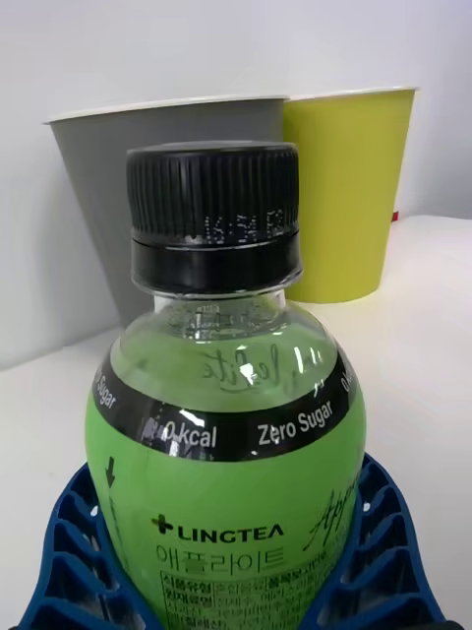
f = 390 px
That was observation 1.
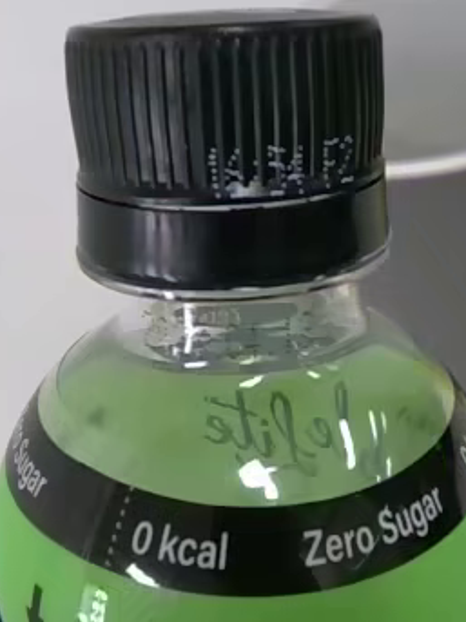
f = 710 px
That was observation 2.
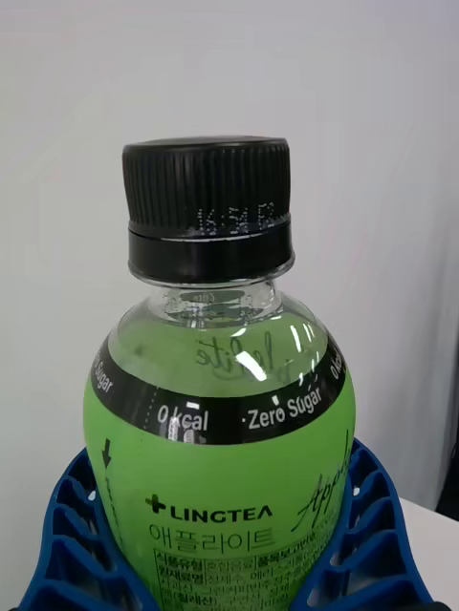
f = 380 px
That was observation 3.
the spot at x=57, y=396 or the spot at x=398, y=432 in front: the spot at x=57, y=396
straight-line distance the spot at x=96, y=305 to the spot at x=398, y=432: 72.8 cm
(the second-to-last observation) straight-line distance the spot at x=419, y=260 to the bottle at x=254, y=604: 26.7 cm
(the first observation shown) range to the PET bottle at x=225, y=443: 7.5 cm
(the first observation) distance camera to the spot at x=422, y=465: 24.9 cm
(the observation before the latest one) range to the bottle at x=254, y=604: 7.3 cm
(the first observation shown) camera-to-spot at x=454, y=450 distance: 25.7 cm
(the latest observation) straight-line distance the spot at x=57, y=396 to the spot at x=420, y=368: 77.2 cm
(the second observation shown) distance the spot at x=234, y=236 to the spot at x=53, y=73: 31.1 cm
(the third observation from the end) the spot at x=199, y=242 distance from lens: 7.6 cm
